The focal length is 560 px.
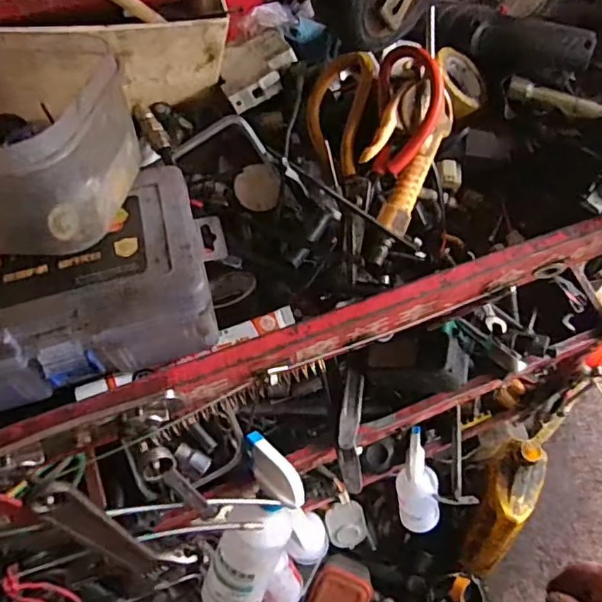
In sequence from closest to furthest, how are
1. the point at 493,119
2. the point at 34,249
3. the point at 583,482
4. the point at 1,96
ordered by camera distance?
the point at 34,249
the point at 1,96
the point at 493,119
the point at 583,482

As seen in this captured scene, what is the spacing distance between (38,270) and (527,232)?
1.104ft

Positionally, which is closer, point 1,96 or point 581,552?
point 1,96

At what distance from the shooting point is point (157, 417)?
1.147ft

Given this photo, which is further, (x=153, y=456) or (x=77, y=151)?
(x=153, y=456)

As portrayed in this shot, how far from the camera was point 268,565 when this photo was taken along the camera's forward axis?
653mm

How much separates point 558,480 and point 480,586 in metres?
0.328

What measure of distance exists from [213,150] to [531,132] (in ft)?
0.881

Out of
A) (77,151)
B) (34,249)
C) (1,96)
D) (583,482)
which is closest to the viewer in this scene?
(77,151)

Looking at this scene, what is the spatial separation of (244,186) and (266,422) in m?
0.357

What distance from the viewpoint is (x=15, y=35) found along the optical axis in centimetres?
35.8

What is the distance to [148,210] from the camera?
358 mm

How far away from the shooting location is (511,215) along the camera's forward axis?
0.436m

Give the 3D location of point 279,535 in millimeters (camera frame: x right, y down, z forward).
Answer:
(-18, 255, 643)

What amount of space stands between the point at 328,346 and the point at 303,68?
22.8cm

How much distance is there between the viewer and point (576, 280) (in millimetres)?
712

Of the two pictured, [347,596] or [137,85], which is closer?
[137,85]

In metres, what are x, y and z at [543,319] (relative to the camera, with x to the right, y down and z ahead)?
(0.338, 0.025, 0.740)

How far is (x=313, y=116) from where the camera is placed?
444 millimetres

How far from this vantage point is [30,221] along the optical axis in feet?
1.035

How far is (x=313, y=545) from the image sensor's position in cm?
100.7

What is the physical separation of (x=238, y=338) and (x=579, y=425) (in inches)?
51.74

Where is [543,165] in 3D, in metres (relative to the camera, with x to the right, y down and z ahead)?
(0.200, -0.111, 0.429)
